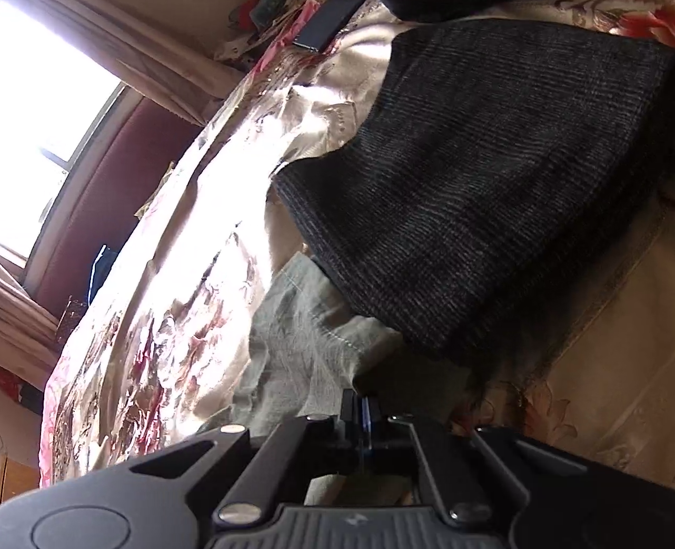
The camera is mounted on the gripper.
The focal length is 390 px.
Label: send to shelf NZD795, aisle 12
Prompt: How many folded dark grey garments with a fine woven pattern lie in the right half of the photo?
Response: There is one.

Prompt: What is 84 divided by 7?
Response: It is 12

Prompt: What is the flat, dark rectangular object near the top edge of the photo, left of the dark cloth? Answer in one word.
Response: Phone

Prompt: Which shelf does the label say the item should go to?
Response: Shelf NZD795

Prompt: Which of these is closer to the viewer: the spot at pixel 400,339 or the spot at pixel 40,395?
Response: The spot at pixel 400,339

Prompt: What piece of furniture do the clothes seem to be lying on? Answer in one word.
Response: Bed

